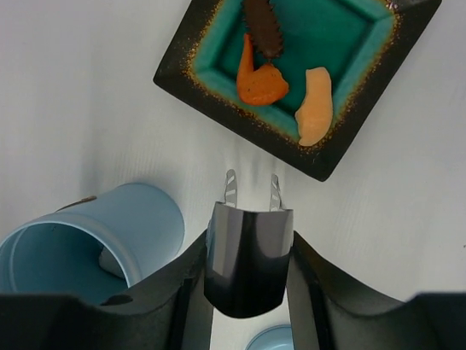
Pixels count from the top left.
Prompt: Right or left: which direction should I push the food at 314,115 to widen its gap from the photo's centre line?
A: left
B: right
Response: B

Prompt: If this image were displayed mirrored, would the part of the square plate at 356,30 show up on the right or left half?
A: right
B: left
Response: B

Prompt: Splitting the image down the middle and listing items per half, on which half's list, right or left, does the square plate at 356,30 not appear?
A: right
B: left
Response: B

